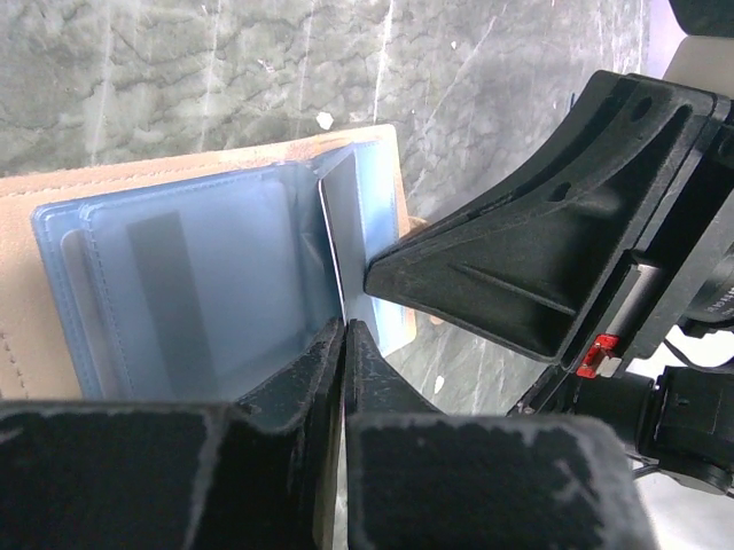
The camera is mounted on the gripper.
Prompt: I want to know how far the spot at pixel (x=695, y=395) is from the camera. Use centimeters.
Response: 33.6 cm

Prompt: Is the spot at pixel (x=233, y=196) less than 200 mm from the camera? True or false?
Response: True

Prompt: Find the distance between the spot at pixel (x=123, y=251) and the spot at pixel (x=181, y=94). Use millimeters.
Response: 49 mm

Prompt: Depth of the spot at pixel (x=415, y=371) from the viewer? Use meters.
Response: 0.239 m

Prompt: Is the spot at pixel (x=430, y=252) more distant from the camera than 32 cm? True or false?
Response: False

